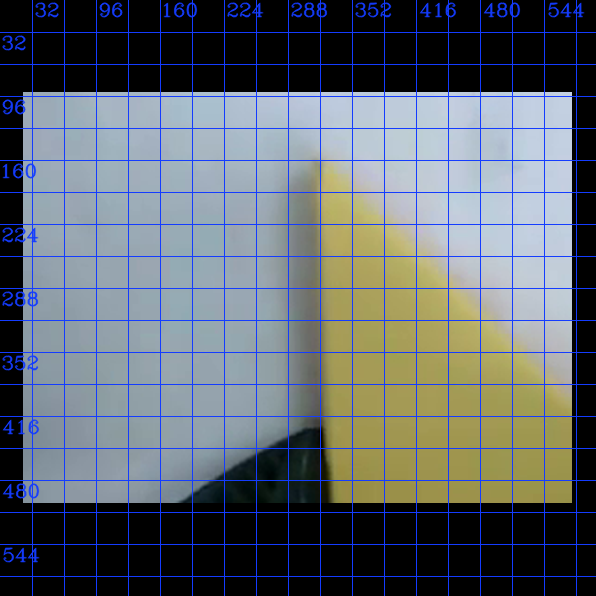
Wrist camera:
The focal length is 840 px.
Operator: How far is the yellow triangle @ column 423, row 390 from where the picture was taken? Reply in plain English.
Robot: I'd estimate 4.4 inches.
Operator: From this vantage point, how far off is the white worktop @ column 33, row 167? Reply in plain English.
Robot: Roughly 4.5 inches.
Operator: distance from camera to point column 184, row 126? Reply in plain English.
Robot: About 4.4 inches.
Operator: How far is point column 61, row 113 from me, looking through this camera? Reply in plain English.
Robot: 4.4 inches or so.
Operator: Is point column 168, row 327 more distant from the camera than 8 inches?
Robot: No
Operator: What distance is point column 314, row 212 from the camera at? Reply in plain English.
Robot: Depth: 4.4 inches.
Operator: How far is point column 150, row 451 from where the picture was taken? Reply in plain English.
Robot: It's about 4.9 inches away.
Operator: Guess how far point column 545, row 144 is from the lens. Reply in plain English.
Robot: 4.1 inches.
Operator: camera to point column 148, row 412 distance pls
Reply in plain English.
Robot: The depth is 4.8 inches.
